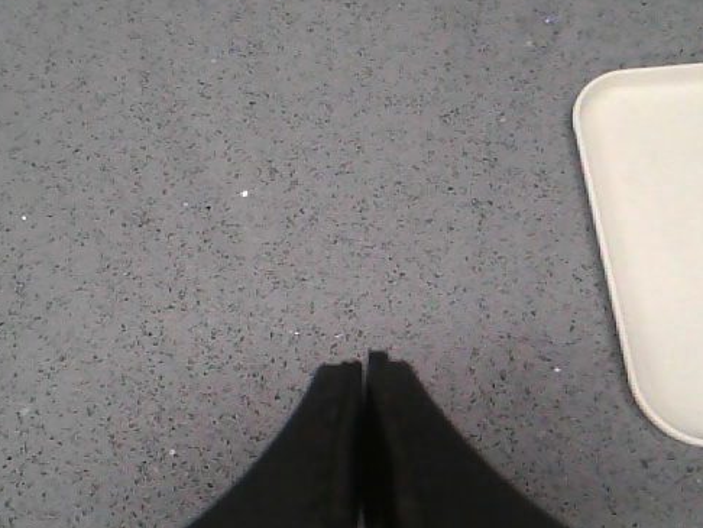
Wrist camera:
> closest to cam between the point at x=697, y=245 and the point at x=304, y=38?
the point at x=697, y=245
> How big is the depth gap between the point at x=375, y=349 and the point at x=318, y=386? Roughly is fine.
26 centimeters
> Please tell me the depth of the table @ x=190, y=148 as seen from the camera. Roughly is fine.
44 centimeters
> Estimate how far from the lens the point at x=645, y=149 is. Roughly is fine.
41 centimeters
> What depth does the camera see the point at x=314, y=68 at? Roughly is fine.
46 centimeters
